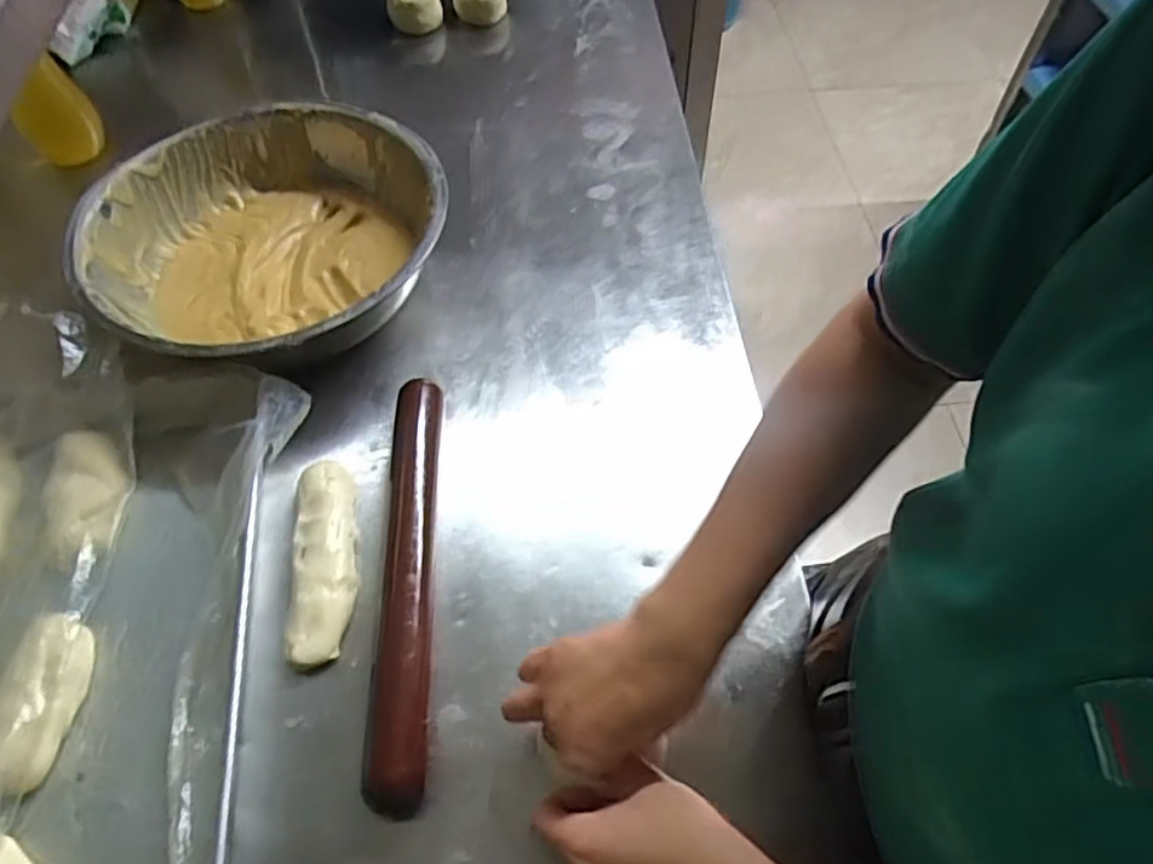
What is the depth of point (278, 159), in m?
0.65
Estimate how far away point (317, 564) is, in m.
0.55
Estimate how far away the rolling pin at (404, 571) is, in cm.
55.8
